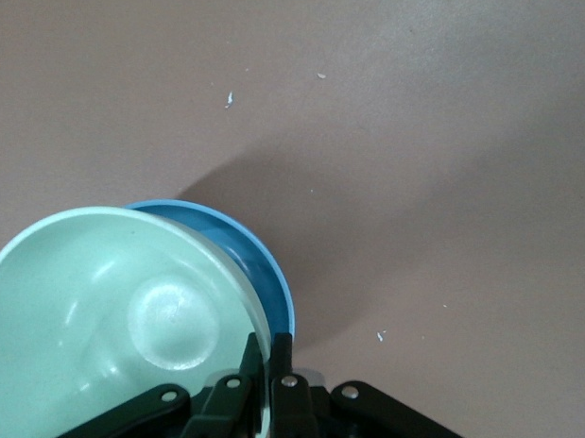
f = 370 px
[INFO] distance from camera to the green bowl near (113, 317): 20 centimeters
